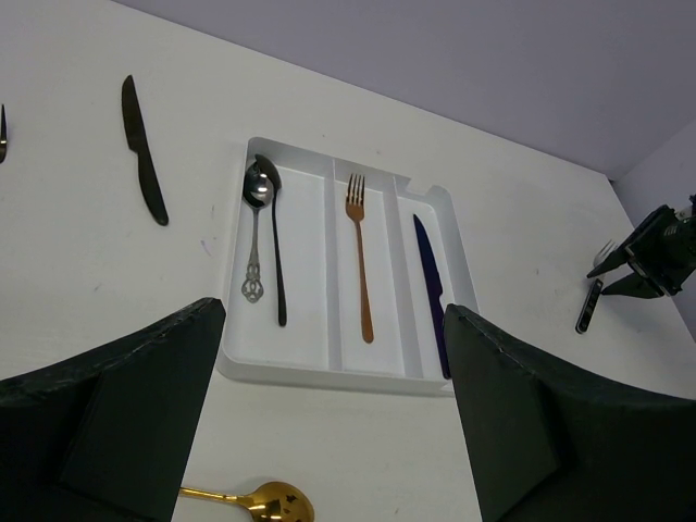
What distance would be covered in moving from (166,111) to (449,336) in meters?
0.468

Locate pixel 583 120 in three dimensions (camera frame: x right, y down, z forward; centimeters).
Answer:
(41.9, -25.8, 75.4)

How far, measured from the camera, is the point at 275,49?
630mm

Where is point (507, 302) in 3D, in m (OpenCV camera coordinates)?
(0.199, 0.047, 0.534)

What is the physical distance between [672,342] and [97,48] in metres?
0.873

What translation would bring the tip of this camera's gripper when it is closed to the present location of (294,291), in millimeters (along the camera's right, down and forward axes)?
(-47, 10, 270)

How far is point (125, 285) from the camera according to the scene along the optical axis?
14.17 inches

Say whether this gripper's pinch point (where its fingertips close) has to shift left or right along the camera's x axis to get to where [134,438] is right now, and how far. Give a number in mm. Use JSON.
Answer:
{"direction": "left", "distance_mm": 40}

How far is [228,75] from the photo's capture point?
56.8cm

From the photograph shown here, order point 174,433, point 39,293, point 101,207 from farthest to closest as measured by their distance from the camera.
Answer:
point 101,207
point 39,293
point 174,433

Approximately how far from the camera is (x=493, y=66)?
0.663m

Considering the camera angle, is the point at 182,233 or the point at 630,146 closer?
the point at 182,233

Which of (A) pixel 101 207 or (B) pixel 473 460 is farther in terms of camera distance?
(A) pixel 101 207

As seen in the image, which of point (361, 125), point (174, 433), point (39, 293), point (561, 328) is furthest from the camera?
point (361, 125)

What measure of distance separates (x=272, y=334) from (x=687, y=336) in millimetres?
653

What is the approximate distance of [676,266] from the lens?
0.514 meters

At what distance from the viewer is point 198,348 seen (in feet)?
0.424

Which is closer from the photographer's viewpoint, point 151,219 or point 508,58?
point 151,219

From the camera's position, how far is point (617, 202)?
32.07 inches

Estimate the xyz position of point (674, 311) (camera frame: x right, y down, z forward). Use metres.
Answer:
(0.525, 0.075, 0.679)

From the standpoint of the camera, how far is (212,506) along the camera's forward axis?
29.7 cm

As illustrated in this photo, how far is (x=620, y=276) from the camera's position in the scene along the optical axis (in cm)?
64.9

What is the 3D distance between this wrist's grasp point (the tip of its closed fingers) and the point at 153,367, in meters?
0.064

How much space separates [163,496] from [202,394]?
0.032 meters

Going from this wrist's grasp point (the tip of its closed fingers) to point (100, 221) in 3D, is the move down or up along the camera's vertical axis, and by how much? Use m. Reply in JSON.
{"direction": "up", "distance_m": 0.056}

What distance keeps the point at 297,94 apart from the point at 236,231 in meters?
0.293

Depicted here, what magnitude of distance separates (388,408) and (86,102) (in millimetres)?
443
